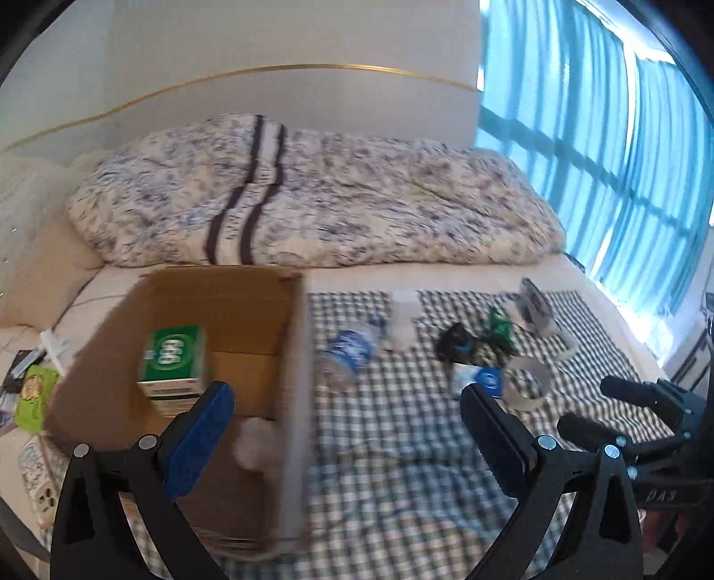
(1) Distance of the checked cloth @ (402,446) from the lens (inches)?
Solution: Looks like 11.2in.
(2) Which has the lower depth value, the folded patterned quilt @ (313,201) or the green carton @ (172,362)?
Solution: the green carton
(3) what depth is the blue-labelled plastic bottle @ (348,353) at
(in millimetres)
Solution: Somewhere near 334mm.
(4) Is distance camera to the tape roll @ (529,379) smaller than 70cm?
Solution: yes
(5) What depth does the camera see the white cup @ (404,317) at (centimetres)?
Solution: Somewhere near 37.4cm.
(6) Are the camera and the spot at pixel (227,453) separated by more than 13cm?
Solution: yes
